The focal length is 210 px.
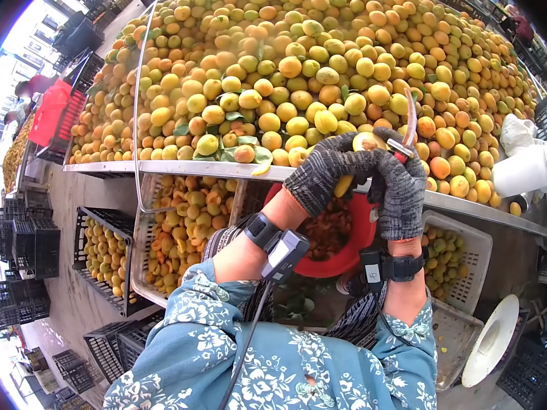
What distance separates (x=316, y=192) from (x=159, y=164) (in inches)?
13.28

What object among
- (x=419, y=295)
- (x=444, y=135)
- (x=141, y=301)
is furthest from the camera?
(x=141, y=301)

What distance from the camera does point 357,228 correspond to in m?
0.617

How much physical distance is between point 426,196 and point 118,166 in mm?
684

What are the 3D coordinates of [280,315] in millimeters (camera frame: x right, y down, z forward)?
(27, 431, 741)

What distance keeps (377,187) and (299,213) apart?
0.116 meters

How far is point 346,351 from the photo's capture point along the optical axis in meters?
0.263

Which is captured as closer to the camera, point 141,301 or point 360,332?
point 360,332

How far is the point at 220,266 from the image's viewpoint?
0.281 metres

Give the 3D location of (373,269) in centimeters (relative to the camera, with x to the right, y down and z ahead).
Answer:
(14.7, 9.4, 27.6)

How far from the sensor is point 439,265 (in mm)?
548

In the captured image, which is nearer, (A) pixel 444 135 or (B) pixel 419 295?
(B) pixel 419 295

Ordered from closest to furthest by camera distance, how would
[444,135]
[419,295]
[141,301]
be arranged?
1. [419,295]
2. [444,135]
3. [141,301]

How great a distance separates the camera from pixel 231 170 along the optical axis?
369 mm

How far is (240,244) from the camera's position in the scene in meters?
0.287

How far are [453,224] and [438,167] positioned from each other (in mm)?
289

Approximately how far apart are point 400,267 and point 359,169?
5.62 inches

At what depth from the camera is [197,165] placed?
0.381 m

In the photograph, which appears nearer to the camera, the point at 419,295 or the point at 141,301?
the point at 419,295

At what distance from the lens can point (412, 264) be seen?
0.228 m

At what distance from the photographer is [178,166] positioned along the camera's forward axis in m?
0.385

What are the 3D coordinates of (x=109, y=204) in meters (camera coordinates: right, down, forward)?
(-0.965, -0.020, 0.964)

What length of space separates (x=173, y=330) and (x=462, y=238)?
884mm
